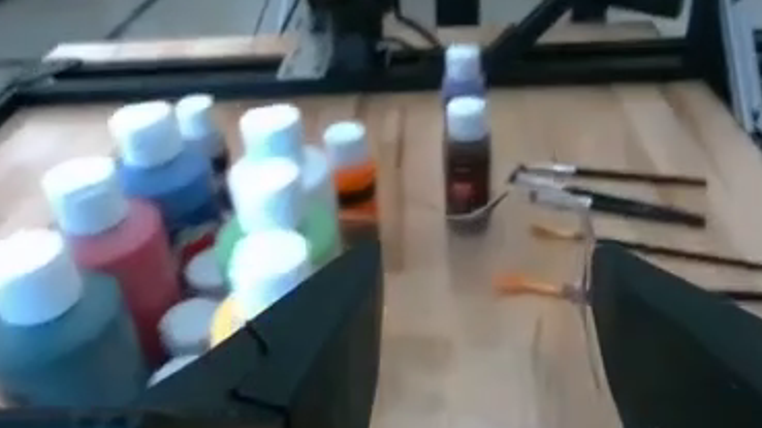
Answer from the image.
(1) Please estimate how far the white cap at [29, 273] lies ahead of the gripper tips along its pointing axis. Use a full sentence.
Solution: In the gripper's forward direction, the gap from the tips to the white cap at [29, 273] measures 98mm.
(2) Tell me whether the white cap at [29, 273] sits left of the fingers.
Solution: Yes
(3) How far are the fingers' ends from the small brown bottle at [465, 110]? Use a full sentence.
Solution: The gap from the gripper tips to the small brown bottle at [465, 110] is around 344mm.
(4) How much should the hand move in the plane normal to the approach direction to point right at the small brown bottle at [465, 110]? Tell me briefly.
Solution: It's 14mm to the right and 70mm down.
